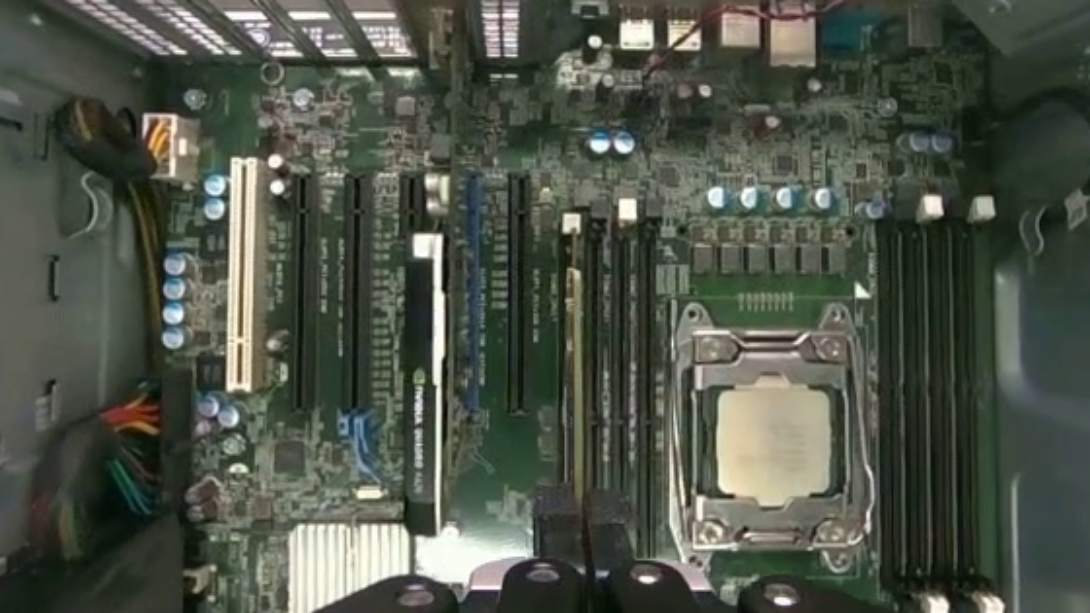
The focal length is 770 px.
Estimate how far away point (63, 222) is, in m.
0.240
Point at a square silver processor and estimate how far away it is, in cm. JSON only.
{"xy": [769, 460], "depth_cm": 28.9}
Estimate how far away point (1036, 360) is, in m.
0.285
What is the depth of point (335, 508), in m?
0.291
